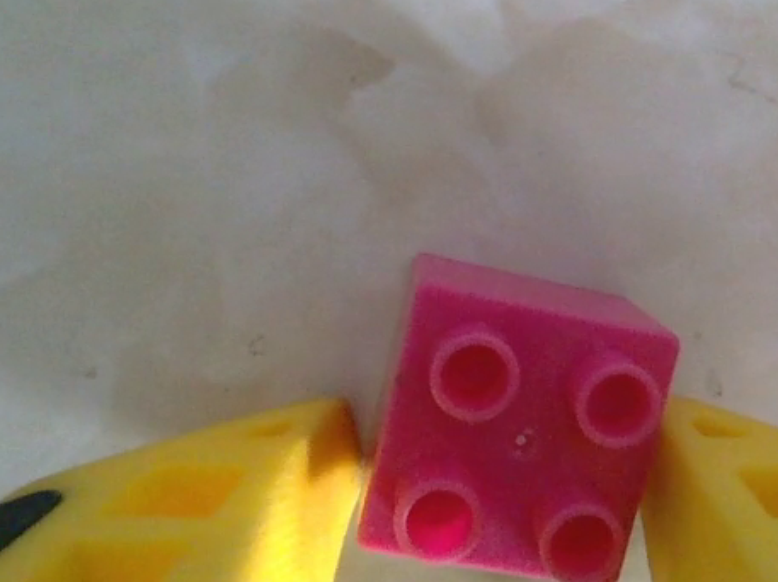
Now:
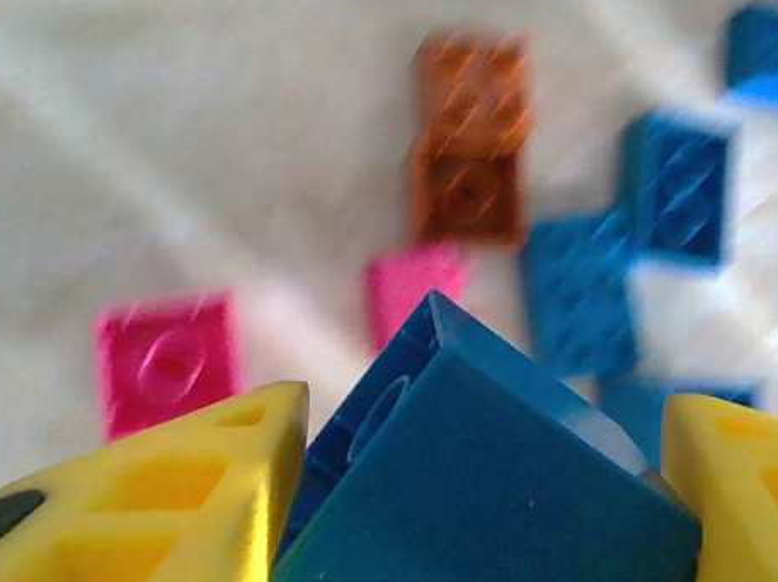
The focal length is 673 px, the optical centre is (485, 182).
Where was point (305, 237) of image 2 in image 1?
out of view
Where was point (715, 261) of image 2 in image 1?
out of view
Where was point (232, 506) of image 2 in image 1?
on the gripper
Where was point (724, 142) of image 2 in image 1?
out of view
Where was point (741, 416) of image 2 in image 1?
on the gripper
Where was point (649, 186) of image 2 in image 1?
out of view
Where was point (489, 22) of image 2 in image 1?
out of view
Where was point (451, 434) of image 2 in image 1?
moved
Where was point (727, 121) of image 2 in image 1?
out of view
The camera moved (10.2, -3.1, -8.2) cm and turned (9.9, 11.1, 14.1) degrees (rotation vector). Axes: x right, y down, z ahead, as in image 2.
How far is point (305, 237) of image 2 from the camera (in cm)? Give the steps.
Same point in image 1: out of view, so can't triangulate
Estimated depth ~ 19.7 cm
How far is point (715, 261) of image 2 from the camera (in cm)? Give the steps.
Same point in image 1: out of view, so can't triangulate
Estimated depth ~ 21.2 cm
